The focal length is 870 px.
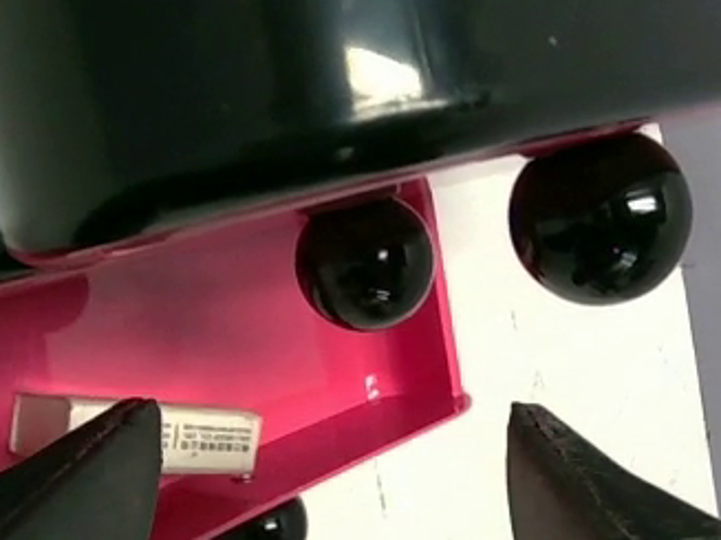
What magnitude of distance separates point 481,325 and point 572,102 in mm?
283

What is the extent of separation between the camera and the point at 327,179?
0.250 feet

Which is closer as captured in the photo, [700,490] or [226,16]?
[226,16]

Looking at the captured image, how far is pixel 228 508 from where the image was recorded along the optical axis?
215 mm

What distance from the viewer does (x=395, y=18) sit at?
0.074m

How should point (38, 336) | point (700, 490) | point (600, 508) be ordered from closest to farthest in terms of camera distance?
1. point (600, 508)
2. point (38, 336)
3. point (700, 490)

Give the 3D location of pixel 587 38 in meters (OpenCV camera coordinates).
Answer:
(0.024, -0.024, 0.092)

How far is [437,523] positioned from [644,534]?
0.847 feet

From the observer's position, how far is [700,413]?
500mm

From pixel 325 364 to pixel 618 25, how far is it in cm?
20.7

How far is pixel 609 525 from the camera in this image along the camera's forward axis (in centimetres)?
8.8

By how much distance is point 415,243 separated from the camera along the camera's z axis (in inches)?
7.28

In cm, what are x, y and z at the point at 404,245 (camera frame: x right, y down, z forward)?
(0.9, -0.5, 18.3)

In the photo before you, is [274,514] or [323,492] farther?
[323,492]

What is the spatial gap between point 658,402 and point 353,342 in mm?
238

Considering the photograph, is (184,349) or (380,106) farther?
(184,349)

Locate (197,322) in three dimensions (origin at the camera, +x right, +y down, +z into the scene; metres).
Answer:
(-0.049, 0.016, 0.259)

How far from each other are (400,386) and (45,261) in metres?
0.222

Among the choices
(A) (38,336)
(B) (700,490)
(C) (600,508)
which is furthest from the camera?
(B) (700,490)

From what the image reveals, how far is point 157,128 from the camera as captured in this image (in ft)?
0.245

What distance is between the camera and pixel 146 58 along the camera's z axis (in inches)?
2.91

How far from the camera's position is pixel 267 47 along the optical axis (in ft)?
0.237

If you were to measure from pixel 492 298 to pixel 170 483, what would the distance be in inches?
7.53
